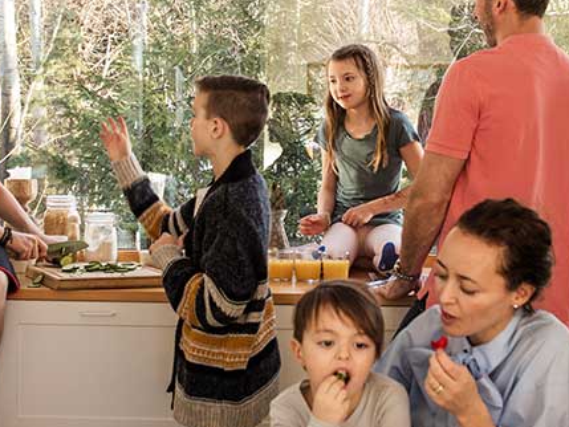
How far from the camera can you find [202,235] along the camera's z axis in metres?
3.26

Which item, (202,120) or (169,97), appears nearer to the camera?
(202,120)

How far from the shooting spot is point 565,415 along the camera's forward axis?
228 cm

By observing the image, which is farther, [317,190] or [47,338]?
[317,190]

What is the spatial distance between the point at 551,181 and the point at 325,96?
128 centimetres

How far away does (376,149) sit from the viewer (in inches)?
167

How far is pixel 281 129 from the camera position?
175 inches

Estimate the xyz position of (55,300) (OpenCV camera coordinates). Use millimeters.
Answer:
(-575, 218, 3758)

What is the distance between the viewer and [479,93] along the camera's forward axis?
3.23 metres

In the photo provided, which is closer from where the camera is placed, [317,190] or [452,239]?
[452,239]

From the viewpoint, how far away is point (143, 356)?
3.77 meters

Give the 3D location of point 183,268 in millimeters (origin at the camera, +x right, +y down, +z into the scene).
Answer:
(-221, 121, 3296)

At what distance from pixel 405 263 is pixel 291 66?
114 centimetres

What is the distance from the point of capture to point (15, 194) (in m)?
4.39

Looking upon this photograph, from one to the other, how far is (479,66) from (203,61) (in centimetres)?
139

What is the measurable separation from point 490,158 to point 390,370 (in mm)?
891

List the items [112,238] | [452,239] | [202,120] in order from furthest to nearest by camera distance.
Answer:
[112,238] > [202,120] > [452,239]

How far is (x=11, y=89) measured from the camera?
4465 mm

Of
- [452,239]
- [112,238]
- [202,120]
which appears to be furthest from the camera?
[112,238]

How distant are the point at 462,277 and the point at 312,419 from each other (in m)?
0.34

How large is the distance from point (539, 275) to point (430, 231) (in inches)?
39.0

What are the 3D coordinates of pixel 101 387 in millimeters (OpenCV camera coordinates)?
(-461, 440, 3780)

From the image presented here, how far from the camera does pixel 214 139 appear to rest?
128 inches
